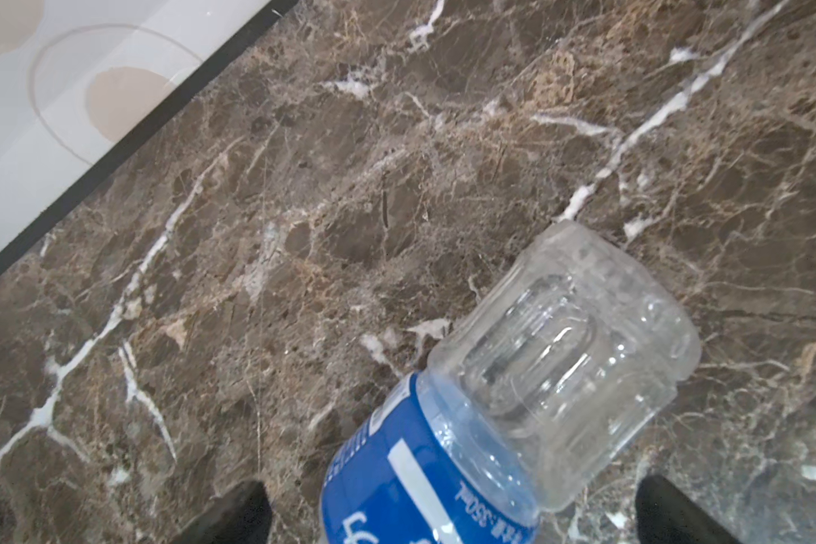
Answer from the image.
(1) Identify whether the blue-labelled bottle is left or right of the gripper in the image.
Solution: right
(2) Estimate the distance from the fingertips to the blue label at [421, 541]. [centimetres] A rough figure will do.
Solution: 2
